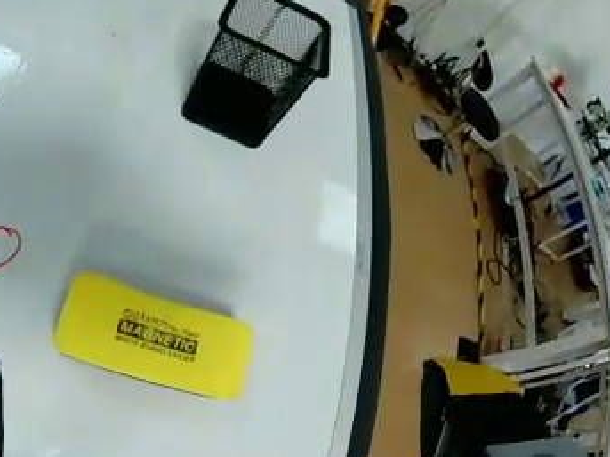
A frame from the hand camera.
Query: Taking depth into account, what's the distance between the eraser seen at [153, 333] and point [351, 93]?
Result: It comes to 335 millimeters.
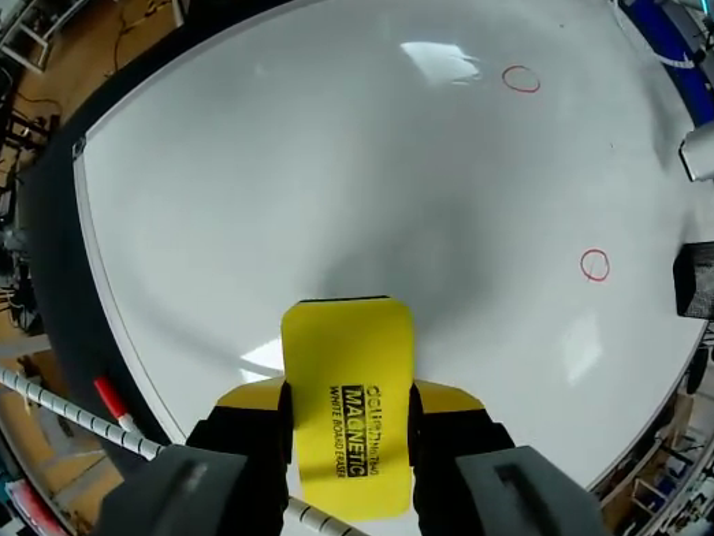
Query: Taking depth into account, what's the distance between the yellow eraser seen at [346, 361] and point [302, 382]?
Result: It comes to 17 millimeters.
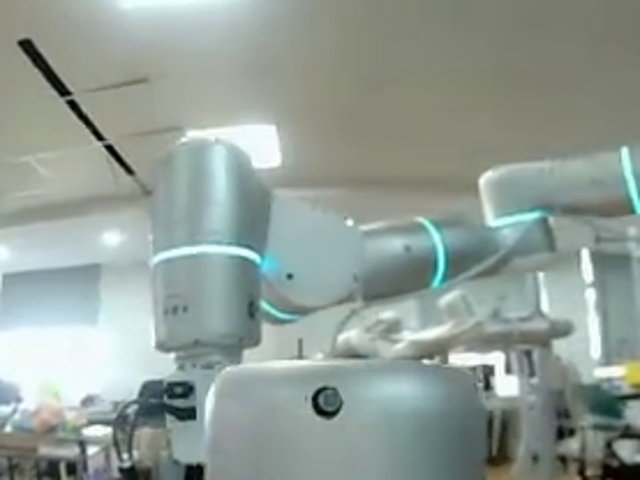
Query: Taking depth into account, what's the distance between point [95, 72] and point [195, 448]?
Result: It comes to 2599 millimeters.
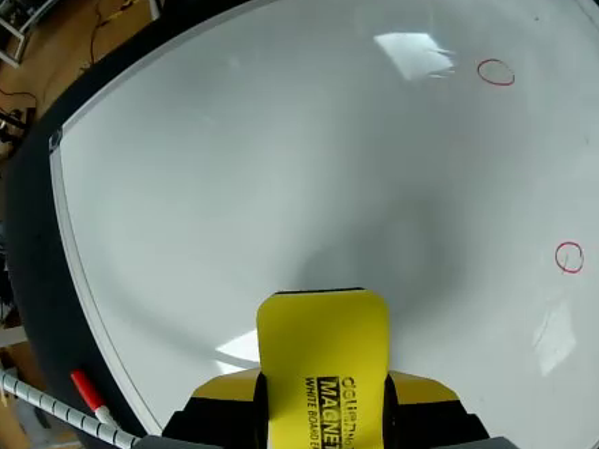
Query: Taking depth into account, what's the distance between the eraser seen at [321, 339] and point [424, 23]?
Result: It comes to 246 millimeters.
